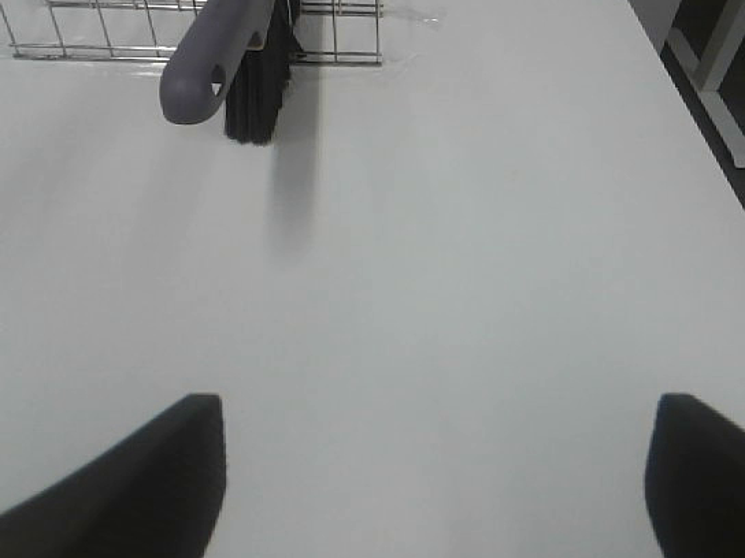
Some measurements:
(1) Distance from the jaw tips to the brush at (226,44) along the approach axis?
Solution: 0.290 metres
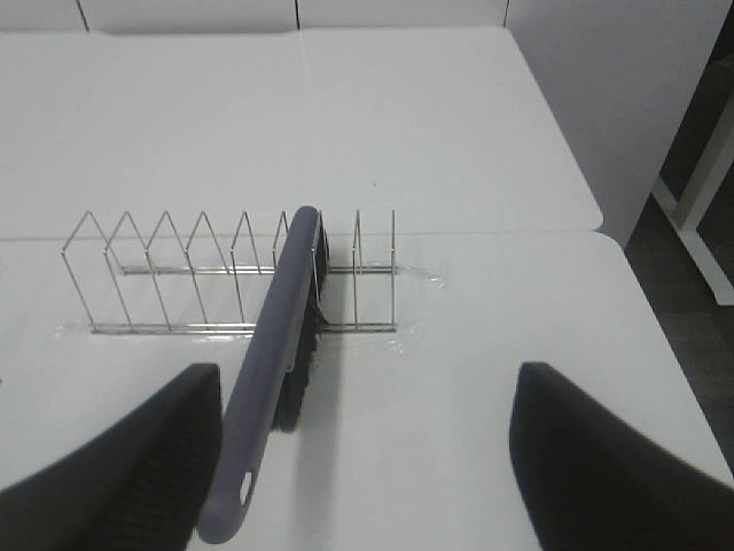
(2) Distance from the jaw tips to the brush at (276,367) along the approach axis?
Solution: 0.235 metres
